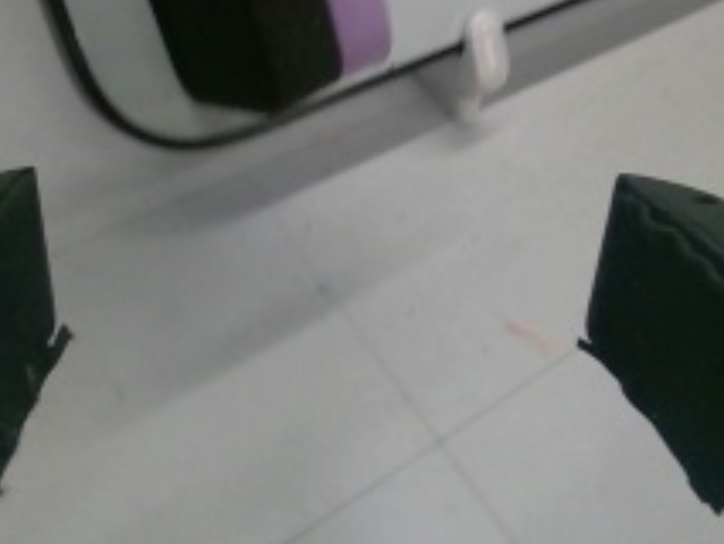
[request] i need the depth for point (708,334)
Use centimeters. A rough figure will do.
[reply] Somewhere near 9 cm.
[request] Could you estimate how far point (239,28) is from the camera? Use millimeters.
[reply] It's about 136 mm away.
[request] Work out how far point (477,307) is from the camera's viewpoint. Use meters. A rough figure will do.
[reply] Roughly 0.21 m.
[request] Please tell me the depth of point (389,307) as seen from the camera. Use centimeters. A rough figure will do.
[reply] It's 20 cm away.
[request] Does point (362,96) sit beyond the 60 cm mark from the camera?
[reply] no
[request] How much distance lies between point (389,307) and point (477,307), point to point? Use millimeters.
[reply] Approximately 25 mm.
